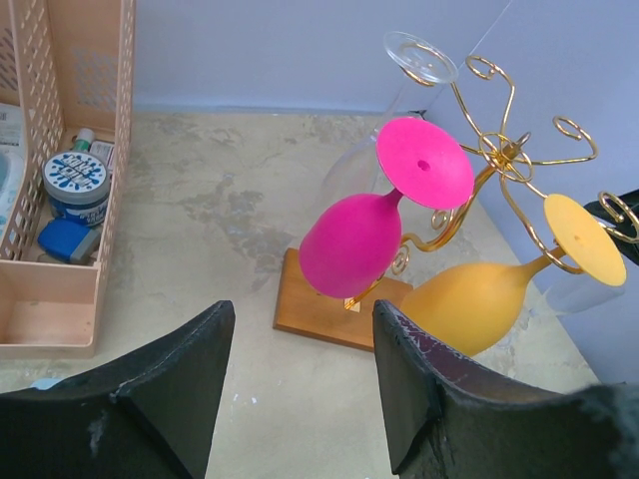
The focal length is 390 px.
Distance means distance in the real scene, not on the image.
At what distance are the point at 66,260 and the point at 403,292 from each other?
453mm

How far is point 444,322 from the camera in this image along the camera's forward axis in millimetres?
330

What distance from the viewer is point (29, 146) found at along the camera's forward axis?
0.391 metres

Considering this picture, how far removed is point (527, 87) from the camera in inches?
30.82

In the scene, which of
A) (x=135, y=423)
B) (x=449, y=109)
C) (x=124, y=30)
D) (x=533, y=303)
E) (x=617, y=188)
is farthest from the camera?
(x=449, y=109)

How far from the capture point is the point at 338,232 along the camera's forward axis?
0.323 meters

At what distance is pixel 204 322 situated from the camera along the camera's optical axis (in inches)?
4.55

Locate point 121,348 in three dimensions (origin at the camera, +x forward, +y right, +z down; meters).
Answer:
(0.424, -0.224, 0.117)

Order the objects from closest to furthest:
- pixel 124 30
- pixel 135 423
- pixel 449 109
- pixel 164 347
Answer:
pixel 135 423, pixel 164 347, pixel 124 30, pixel 449 109

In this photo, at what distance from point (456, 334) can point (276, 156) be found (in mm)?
464

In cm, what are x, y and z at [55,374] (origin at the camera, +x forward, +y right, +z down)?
(38.8, -27.2, 13.3)

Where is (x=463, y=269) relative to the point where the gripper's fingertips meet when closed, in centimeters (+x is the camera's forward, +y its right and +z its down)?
(18.2, 12.7, -0.2)

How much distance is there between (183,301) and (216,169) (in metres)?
0.229

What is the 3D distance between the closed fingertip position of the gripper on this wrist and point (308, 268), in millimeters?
218

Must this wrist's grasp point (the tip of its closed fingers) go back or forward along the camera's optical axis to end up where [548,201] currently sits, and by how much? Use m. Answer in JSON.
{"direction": "forward", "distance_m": 0.122}

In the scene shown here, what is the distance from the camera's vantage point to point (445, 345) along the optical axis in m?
0.099

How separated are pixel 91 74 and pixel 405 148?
424mm

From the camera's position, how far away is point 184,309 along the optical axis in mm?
475

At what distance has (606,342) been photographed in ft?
2.399

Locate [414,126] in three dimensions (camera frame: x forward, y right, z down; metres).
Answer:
(0.272, 0.063, -0.082)

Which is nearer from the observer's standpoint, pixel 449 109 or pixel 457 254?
pixel 457 254

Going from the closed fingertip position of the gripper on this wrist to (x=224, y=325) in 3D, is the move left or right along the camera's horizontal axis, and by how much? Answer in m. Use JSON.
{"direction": "left", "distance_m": 0.026}

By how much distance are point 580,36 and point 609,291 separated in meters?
0.480

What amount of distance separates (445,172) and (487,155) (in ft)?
0.295

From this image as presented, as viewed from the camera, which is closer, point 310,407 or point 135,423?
point 135,423

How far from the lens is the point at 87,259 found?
0.451 metres

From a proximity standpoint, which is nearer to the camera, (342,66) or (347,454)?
(347,454)
